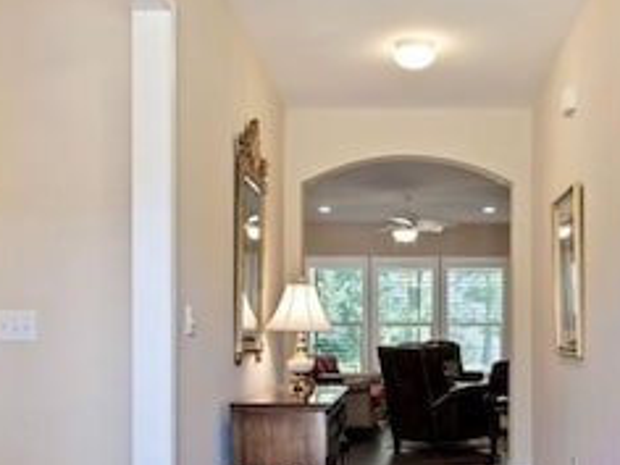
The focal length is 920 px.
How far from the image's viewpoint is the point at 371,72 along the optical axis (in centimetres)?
600

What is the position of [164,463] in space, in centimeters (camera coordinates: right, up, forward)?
(-53, -85, 336)

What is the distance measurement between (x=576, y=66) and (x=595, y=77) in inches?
19.3

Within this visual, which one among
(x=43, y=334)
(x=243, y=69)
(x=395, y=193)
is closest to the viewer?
(x=43, y=334)

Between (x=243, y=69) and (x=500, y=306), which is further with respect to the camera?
(x=500, y=306)

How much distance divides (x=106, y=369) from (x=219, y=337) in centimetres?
78

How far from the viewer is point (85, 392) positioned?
369 cm

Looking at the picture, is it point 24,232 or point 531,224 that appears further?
point 531,224

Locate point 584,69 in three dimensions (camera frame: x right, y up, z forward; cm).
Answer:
(141, 83, 472)

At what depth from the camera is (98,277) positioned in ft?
12.2

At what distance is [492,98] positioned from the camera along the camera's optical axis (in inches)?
257

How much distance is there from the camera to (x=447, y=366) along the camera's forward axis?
28.8 ft

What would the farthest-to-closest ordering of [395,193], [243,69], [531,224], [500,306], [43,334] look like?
[500,306] > [395,193] > [531,224] > [243,69] > [43,334]

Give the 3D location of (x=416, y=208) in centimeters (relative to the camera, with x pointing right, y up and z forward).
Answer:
(134, 27, 1145)

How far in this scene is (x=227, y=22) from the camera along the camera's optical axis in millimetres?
4829

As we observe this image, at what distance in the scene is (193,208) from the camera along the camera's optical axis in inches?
154

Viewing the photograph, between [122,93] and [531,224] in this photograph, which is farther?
[531,224]

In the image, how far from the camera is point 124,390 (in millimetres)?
3663

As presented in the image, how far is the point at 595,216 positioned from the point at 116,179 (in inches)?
88.2

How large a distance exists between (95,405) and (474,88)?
3641 millimetres

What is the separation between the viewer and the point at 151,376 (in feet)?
11.1

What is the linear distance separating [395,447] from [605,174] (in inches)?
195

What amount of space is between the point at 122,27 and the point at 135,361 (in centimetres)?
134
